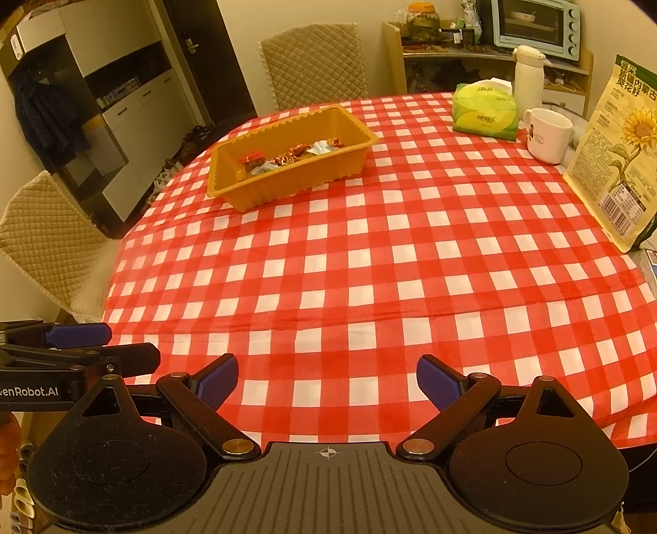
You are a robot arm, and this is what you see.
Distance from camera to the point at 537,127 minus distance to the point at 487,409: what is it? Report lengths in metres. Digits only.
Answer: 0.309
Is the point at 155,166 less than 1 m out from the lens?
Answer: No
Depth estimate for the point at 476,92, please. Report lengths in metres. Digits only.
Answer: 0.453
Checking: how far is the point at 223,291 from my camera right now? Report lengths in metres. Digits only.
Answer: 0.385
Please tell me the depth of the point at 365,84 as seen from the camera. Report lengths in metres. Digits only.
Answer: 1.122
depth of the point at 193,57
Report lengths in metres. Digits only.
Answer: 2.343
If you stretched a string from the point at 155,166 straight to the point at 537,127, how long would it be? Report lengths in metres. Digits only.
Answer: 2.750
Distance between the point at 223,291 and the point at 487,409 please
Report lengths in metres. Digits only.
Answer: 0.361
